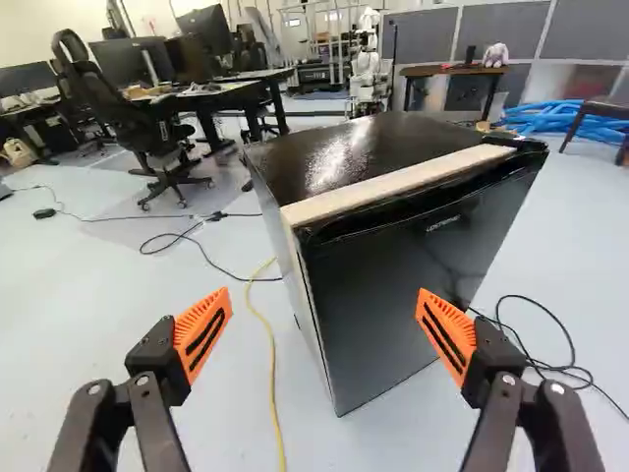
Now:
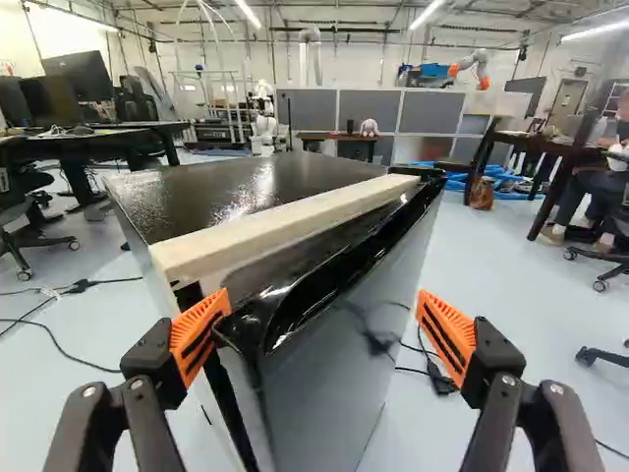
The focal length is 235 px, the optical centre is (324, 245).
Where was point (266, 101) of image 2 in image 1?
[370, 34]
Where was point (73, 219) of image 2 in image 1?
[207, 162]
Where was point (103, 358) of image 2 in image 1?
[237, 271]
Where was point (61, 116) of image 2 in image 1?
[195, 70]
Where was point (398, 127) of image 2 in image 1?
[539, 52]
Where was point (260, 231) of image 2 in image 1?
[349, 202]
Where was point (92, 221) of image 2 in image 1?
[221, 165]
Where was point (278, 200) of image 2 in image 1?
[365, 174]
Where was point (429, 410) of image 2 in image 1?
hidden
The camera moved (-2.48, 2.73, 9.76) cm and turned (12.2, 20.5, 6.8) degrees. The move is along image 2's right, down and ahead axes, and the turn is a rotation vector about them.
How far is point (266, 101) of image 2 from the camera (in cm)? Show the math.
Match in image 1: (370, 34)
Lens distortion: small
Without the rotation = (370, 34) rotated by (-12.2, -20.5, -6.8) degrees = (265, 110)
Disparity in y = 110 − 101 = 9 px, too small to triangulate
Depth ≈ 253.0 cm
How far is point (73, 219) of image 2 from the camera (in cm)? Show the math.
Match in image 1: (207, 162)
Lens distortion: too large to triangulate
Depth ≈ 224.8 cm
